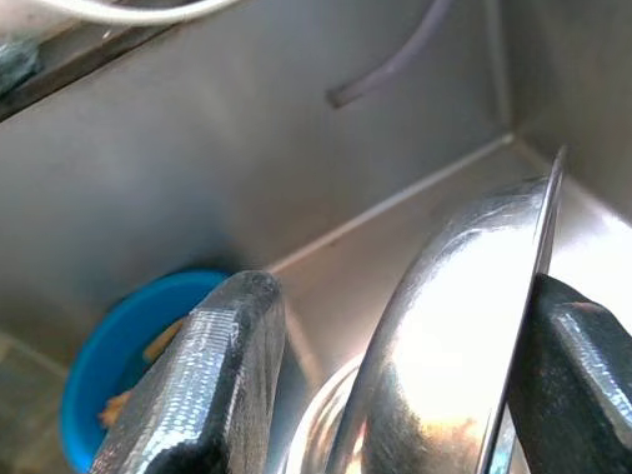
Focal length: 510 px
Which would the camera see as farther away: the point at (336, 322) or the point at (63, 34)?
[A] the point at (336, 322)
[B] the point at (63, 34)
A
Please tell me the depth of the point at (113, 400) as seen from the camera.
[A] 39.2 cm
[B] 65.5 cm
A
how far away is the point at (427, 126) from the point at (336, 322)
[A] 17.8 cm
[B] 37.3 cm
A
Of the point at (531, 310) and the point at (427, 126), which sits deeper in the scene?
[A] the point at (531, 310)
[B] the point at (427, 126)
B
